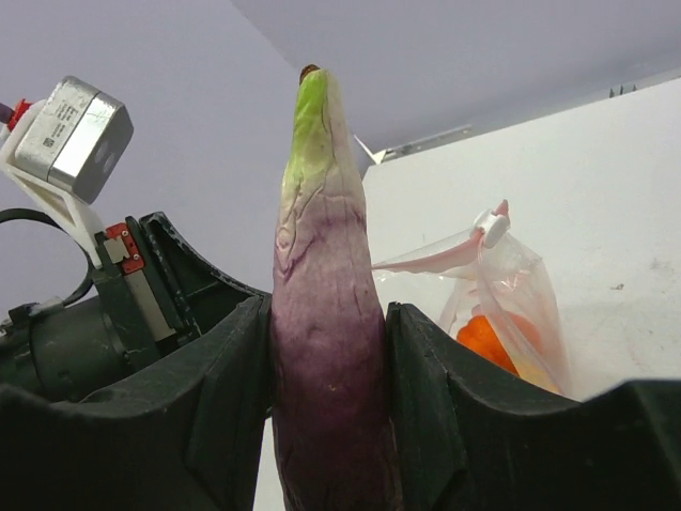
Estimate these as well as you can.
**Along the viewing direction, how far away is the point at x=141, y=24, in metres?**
0.618 m

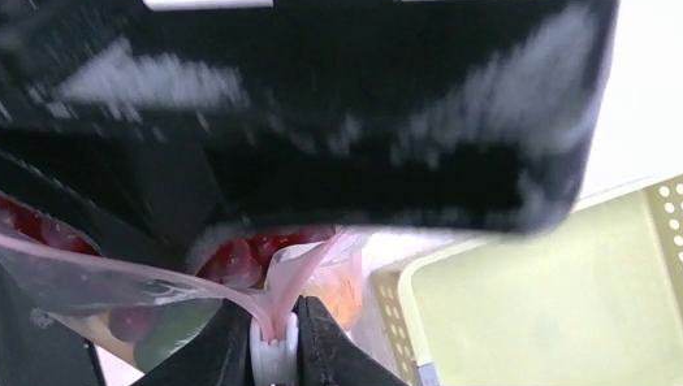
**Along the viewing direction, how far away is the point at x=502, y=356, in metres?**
0.468 m

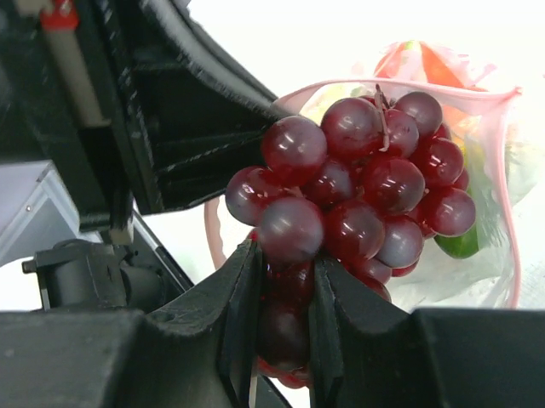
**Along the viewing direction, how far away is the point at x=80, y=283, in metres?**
0.337 m

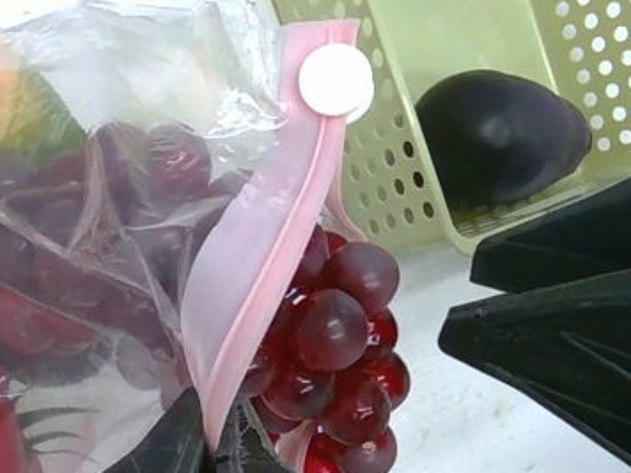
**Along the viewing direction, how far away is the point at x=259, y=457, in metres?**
0.102 m

